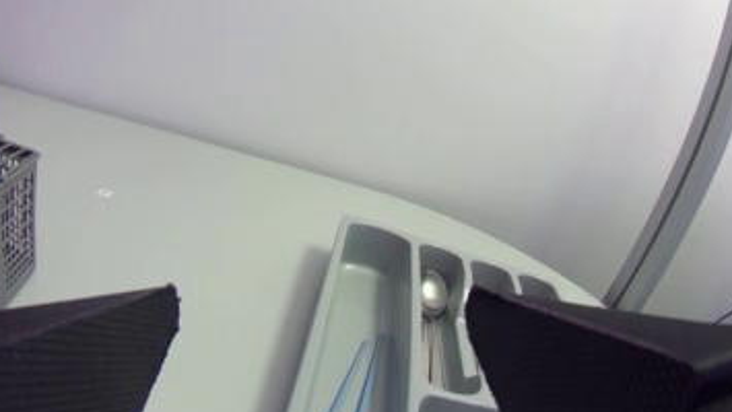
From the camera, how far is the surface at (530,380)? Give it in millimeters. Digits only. 76
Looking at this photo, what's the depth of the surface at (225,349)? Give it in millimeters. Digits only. 369
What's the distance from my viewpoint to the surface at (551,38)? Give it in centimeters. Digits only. 73.3
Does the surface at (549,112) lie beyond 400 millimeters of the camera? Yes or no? yes
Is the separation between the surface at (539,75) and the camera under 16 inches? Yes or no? no
